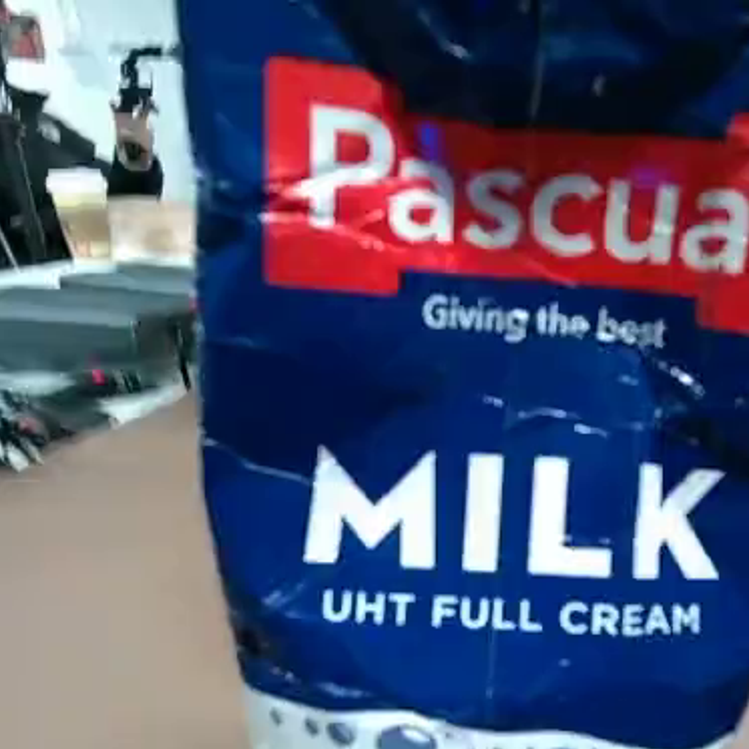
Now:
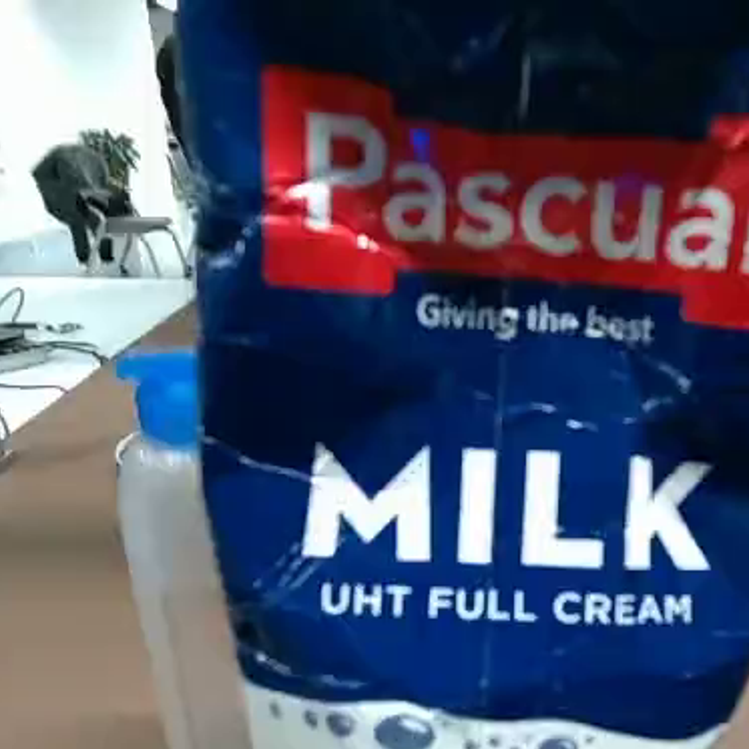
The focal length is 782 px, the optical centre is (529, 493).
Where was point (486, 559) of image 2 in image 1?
moved
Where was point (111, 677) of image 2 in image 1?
hidden
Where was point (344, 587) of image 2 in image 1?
moved
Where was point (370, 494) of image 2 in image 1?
moved
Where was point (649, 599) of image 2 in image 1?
moved
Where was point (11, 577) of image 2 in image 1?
hidden
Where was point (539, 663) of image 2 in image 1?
moved
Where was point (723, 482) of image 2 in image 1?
moved
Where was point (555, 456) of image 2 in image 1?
moved
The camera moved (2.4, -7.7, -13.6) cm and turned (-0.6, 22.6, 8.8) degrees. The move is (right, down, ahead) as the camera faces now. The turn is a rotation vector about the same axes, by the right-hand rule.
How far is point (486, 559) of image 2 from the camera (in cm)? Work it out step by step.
Same point in image 1: it moved, so can't triangulate
Depth: about 7.6 cm
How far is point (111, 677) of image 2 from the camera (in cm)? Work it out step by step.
Same point in image 1: hidden, so can't triangulate
Depth: about 51.3 cm
